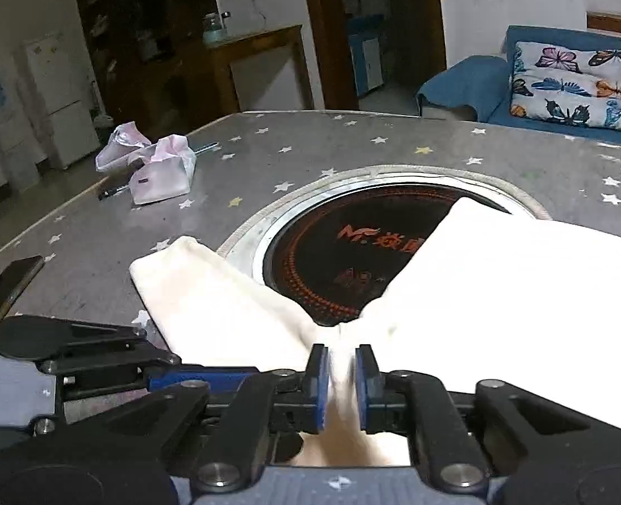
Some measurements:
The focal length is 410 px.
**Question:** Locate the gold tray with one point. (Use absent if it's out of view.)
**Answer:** absent

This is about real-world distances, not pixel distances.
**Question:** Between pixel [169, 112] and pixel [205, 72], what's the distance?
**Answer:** 126 centimeters

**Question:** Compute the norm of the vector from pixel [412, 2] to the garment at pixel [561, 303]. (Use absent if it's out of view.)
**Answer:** 381 centimeters

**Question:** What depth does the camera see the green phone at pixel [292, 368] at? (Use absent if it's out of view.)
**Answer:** absent

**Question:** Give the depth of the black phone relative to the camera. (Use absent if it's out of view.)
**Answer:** 42 centimeters

